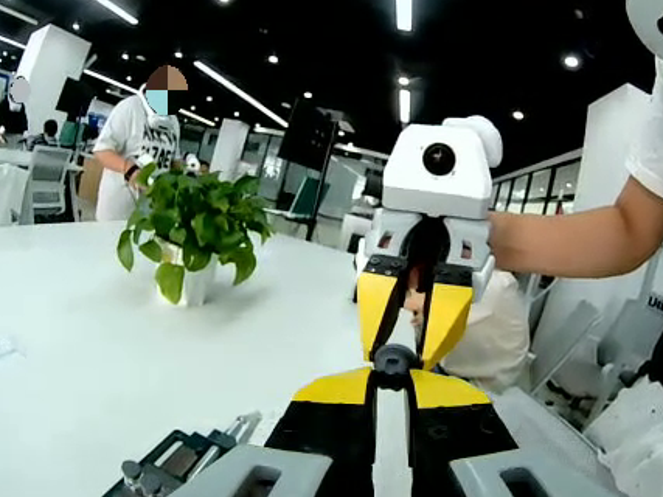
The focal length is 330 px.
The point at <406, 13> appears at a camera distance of 211.5 centimeters.
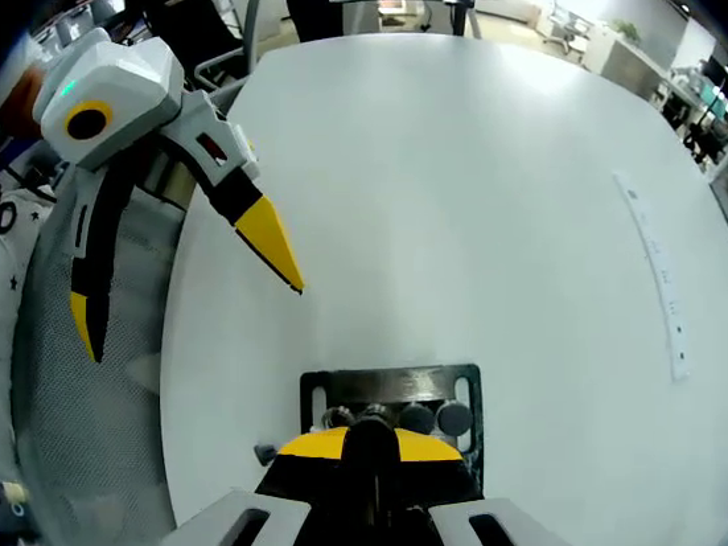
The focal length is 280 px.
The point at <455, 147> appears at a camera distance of 29.1 centimeters.
